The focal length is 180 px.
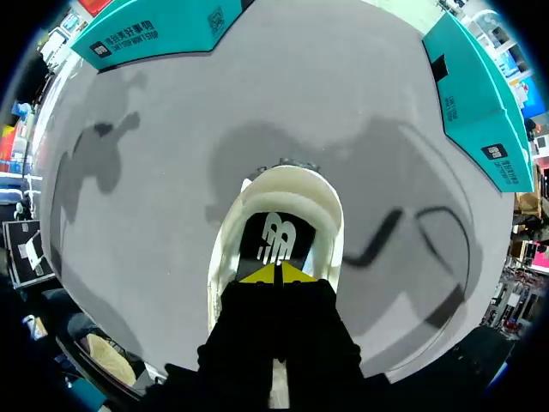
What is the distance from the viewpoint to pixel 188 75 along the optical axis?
0.635 feet

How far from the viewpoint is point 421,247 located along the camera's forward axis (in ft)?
0.64

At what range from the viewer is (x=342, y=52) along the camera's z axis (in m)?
0.20

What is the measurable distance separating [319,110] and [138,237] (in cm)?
28.6

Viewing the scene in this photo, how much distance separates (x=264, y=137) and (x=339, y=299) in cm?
21.3

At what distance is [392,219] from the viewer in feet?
0.64

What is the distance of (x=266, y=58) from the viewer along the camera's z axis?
19.6cm

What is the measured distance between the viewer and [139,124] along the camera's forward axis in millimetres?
191

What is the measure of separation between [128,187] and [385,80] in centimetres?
40.7

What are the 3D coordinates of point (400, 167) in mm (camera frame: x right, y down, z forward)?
(157, -39, 196)

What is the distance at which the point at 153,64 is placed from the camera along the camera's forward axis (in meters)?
0.19

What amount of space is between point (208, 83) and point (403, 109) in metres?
0.28

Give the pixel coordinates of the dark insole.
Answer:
(274, 236)

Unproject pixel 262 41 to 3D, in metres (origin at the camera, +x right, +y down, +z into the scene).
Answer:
(-0.025, -0.233, 0.197)

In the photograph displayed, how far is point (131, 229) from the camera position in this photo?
18.9cm
